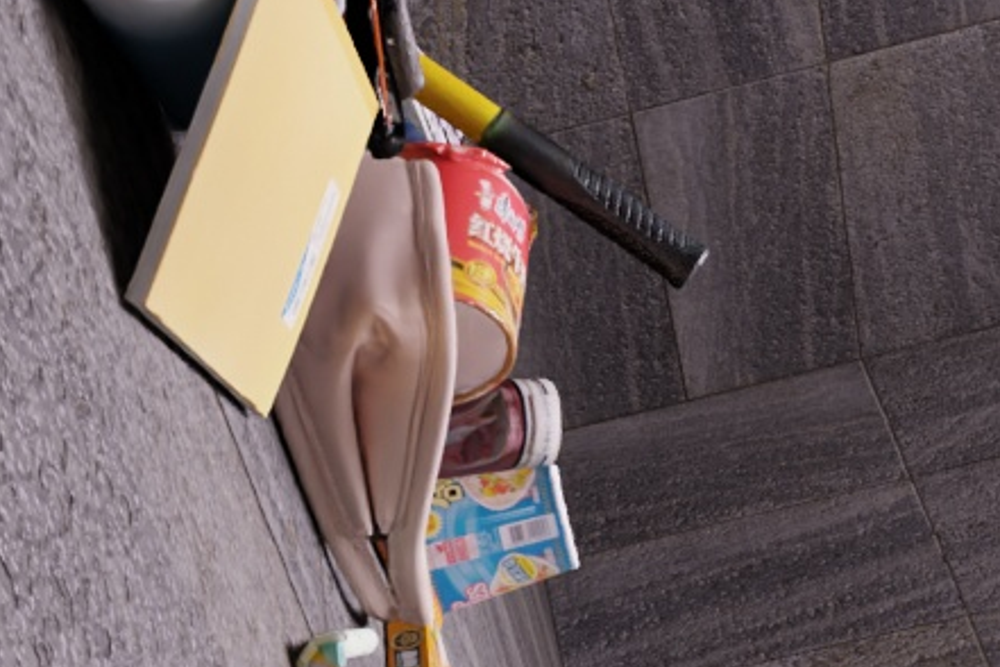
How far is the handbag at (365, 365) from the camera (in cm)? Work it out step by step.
Edges: (404, 158), (371, 616)
Actual span ≈ 23.2 cm
Apparent span = √((404 - 371)² + (616 - 158)²) = 459 px
Focal length ≈ 2080 px
Distance from the camera = focal length · actual span / apparent span = 2080 · 23.2 / 459 = 105.1 cm
